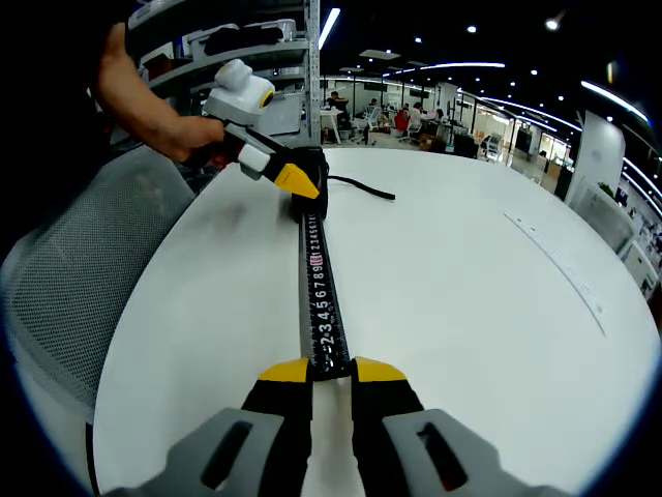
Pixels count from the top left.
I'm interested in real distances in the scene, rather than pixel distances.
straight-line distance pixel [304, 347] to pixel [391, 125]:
591 centimetres
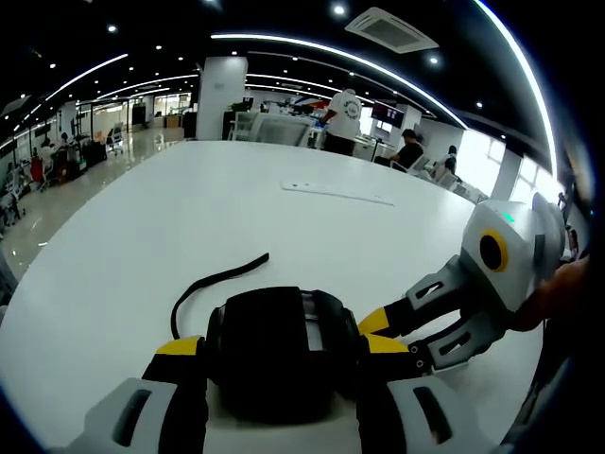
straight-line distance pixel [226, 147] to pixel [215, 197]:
48 centimetres
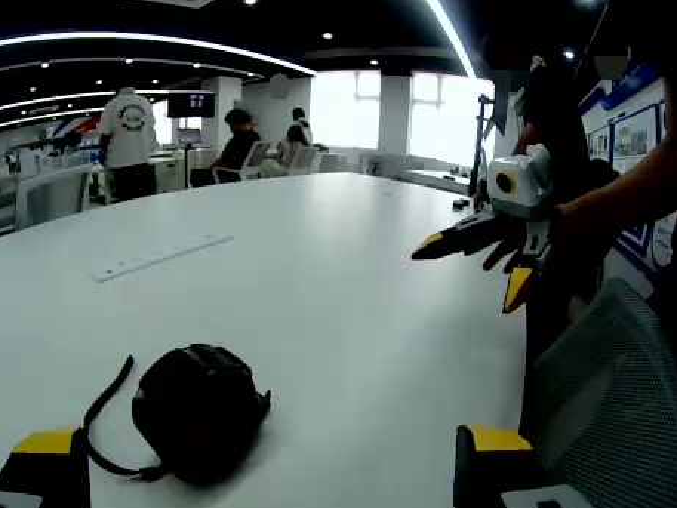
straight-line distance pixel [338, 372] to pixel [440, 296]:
25 centimetres
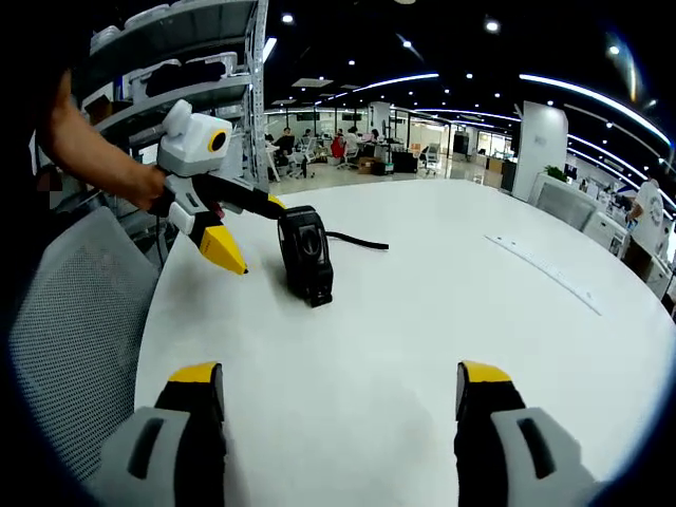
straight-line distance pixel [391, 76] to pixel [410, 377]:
588 centimetres
